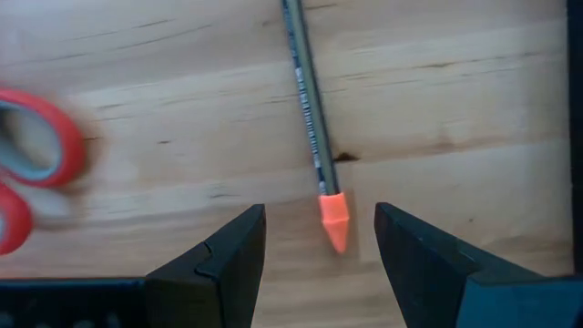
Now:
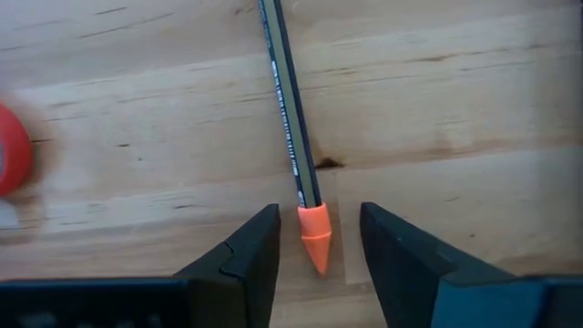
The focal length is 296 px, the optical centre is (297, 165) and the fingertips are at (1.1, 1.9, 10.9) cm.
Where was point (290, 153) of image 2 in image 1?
[312, 148]
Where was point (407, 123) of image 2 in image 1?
[415, 122]
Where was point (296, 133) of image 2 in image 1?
[318, 131]
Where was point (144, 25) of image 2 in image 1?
[184, 35]
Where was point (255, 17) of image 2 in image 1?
[280, 29]
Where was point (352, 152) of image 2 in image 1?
[366, 147]
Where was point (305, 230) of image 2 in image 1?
[325, 214]
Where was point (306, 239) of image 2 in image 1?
[326, 222]
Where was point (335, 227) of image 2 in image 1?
[351, 212]
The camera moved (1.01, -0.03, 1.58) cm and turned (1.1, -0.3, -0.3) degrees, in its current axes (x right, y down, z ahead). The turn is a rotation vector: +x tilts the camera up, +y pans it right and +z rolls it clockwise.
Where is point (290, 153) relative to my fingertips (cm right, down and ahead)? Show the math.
Same point in image 1: (312, 148)
Lens distortion: small
Corrected for the turn = (312, 148) rotated by (-1.1, 0.3, 0.3) degrees = (314, 154)
Disparity in x = 314 − 290 = 24 px
Pixels from centre = 314 − 297 = 17 px
Depth = (focal length × move right − pixels from centre × move ahead) / disparity = (296 × 1.01 − 17 × 1.58) / 24 = (298.96 − 26.86) / 24 = 272.1 / 24 = 11.3 cm
Right of the camera = (x − centre x) × depth / focal length = (290 − 297) × 11.3 / 296 = -0.3 cm
Down from the camera = (y − centre y) × depth / focal length = (153 − 165) × 11.3 / 296 = -0.5 cm
Offset = (right, down, depth) − fingertips = (-0.3, -0.5, 11.3) − (1.1, 1.9, 10.9) = (-1.4, -2.4, 0.4) cm
If I closed now, would that point be between the fingertips? no
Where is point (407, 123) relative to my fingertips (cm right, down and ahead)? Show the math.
Same point in image 1: (415, 122)
Lens distortion: small
Corrected for the turn = (415, 122) rotated by (-1.1, 0.3, 0.3) degrees = (417, 128)
Disparity in x = 417 − 407 = 10 px
Pixels from centre = 417 − 297 = 120 px
Depth = (focal length × move right − pixels from centre × move ahead) / disparity = (296 × 1.01 − 120 × 1.58) / 10 = (298.96 − 189.6) / 10 = 109.36 / 10 = 10.9 cm
Right of the camera = (x − centre x) × depth / focal length = (407 − 297) × 10.9 / 296 = 4.1 cm
Down from the camera = (y − centre y) × depth / focal length = (123 − 165) × 10.9 / 296 = -1.5 cm
Offset = (right, down, depth) − fingertips = (4.1, -1.5, 10.9) − (1.1, 1.9, 10.9) = (3.0, -3.4, 0.0) cm
If I closed now, would that point be between the fingertips? no
